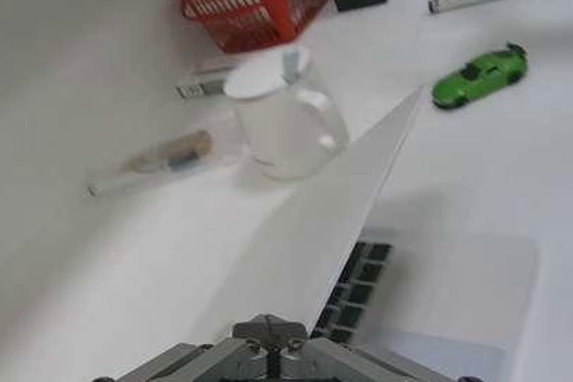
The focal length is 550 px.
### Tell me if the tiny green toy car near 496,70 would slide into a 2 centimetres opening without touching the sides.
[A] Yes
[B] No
B

